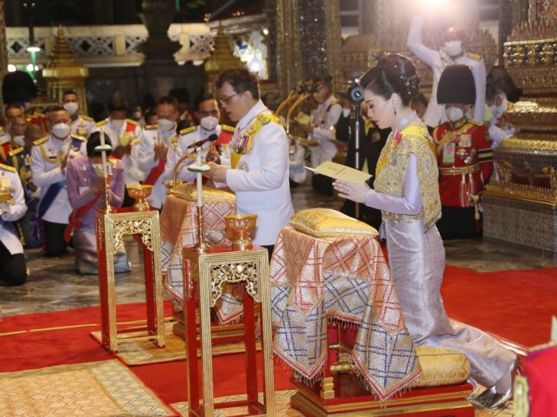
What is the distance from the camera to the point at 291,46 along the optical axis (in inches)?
612

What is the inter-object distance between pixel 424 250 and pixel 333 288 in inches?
18.6

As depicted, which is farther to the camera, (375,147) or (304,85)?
(375,147)

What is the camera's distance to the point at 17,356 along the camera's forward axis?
6.04 metres

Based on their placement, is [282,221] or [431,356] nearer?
[431,356]

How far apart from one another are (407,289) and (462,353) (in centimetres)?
37

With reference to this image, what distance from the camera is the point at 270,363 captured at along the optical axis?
169 inches

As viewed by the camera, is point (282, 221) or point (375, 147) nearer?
point (282, 221)

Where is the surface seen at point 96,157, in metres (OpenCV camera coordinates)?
(-1.57, -0.44, 8.48)

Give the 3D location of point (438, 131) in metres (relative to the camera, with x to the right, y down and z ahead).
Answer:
(1.56, -0.75, 9.61)

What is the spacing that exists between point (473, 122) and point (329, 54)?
607 centimetres

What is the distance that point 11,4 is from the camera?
20.7 meters

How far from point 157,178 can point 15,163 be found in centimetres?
145

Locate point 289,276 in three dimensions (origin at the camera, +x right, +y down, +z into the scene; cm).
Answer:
(5, 31, 441)

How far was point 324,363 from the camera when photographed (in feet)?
13.8

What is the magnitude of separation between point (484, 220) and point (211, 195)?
12.9 feet

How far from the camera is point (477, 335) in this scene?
456 centimetres

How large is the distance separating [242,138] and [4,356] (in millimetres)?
2070

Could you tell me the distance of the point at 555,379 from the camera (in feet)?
6.10

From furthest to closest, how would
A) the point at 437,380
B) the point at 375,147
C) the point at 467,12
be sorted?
the point at 467,12
the point at 375,147
the point at 437,380

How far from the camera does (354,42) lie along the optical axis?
14.2 metres

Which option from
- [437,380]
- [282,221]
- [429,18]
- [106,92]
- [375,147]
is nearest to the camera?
[437,380]

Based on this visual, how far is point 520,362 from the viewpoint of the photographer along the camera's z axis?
15.5 feet
